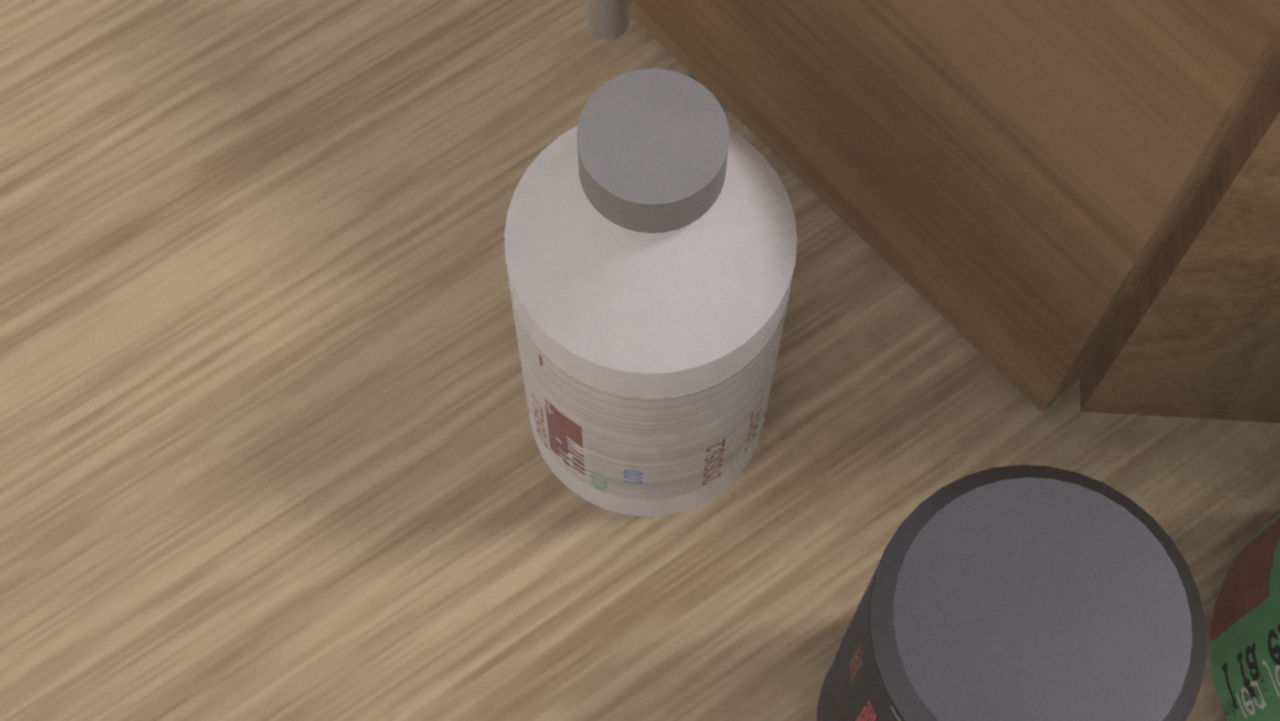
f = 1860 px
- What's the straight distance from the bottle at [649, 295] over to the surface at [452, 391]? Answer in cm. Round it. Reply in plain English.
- Best guess: 14 centimeters.
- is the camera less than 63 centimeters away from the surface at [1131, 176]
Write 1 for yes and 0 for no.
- 1
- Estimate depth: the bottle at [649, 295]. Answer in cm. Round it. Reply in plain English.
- I'd say 38 centimeters.
